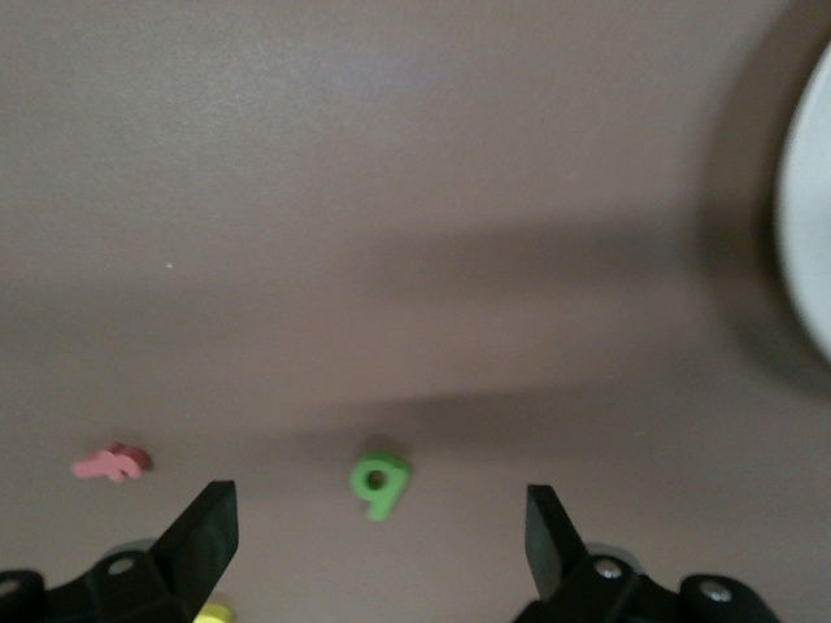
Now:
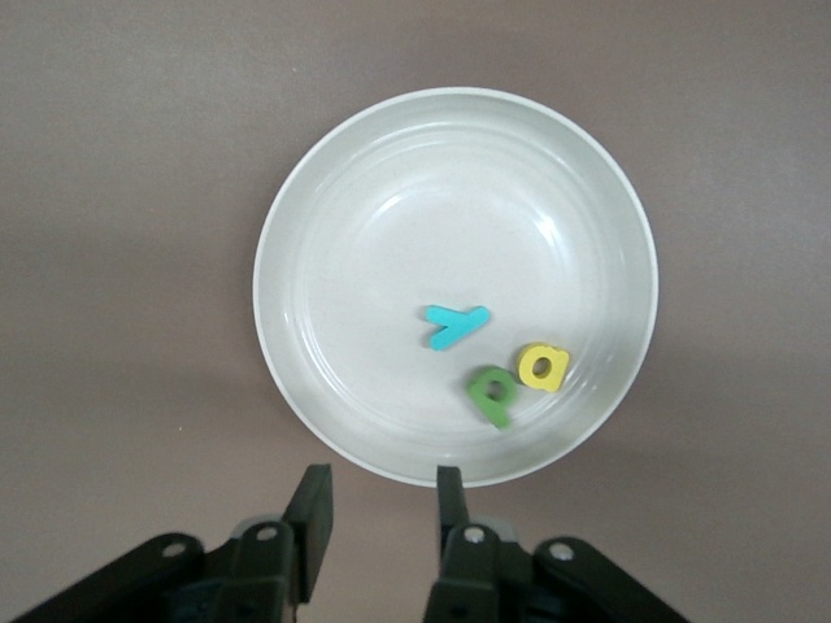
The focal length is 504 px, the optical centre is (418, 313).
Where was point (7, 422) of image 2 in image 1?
[437, 479]
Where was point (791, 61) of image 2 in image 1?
out of view
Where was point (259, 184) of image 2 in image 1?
[713, 95]
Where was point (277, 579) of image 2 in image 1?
on the gripper
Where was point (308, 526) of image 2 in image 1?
on the gripper
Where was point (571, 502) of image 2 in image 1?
out of view
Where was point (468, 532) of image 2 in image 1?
on the gripper
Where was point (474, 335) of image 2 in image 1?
out of view
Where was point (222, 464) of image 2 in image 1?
[701, 459]
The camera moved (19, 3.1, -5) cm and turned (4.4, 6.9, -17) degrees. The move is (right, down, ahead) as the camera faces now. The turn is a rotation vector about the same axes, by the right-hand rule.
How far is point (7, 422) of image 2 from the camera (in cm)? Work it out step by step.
Match in image 1: (437, 479)
Lens distortion: small
Corrected for the turn = (437, 479) rotated by (-4.4, -6.9, 17) degrees = (320, 513)
Shift in x = 320 - 7 = 313 px
Pixels from centre = 320 - 418 = -98 px
Depth = (focal length · move right - pixels from centre · move ahead) / shift = (504 · 19 - (-98) · (-5)) / 313 = (9576 - 490) / 313 = 9086 / 313 = 29.0 cm
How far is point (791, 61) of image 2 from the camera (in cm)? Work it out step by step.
Match in image 1: out of view, so can't triangulate
Depth by eye ≈ 24.8 cm
